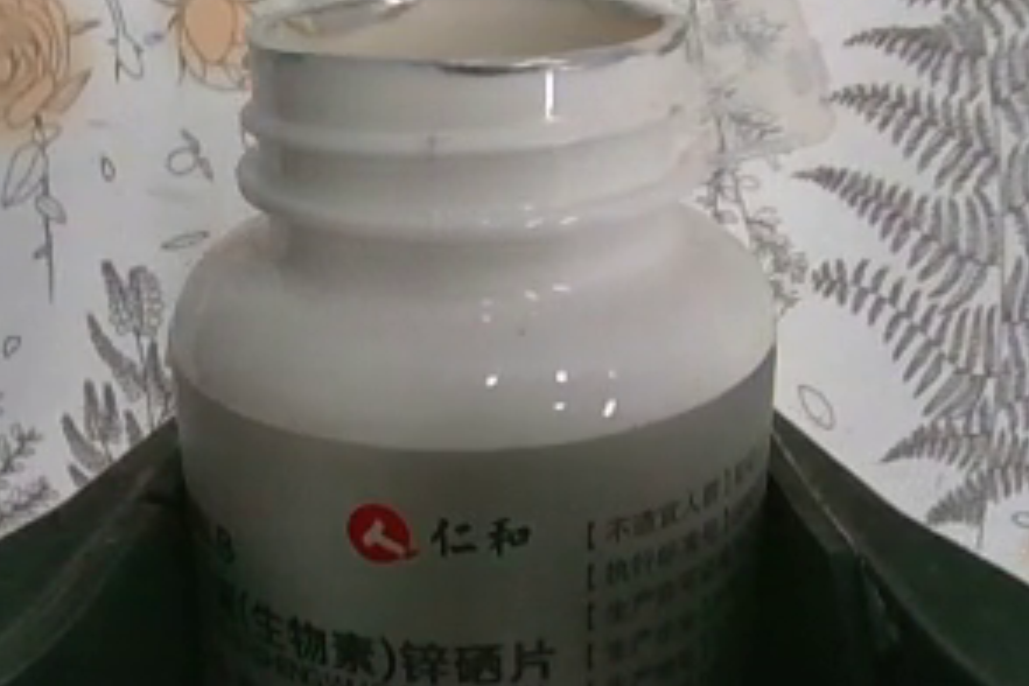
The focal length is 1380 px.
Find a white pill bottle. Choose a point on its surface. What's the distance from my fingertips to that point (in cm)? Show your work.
Where the fingertips would meet: at (485, 430), depth ≈ 14.9 cm
White pill bottle: at (470, 362), depth ≈ 9.5 cm
Forward = object depth − fingertip depth = 9.5 − 14.9 = -5.4 cm
Right of the fingertips ≈ -0.1 cm
Down from the fingertips ≈ -1.2 cm
Total distance = √(forward² + right² + down²) = √((-5.4)² + (-0.1)² + (-1.2)²) = 5.5 cm
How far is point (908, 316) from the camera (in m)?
0.303
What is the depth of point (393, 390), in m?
0.095
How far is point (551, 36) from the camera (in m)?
0.112
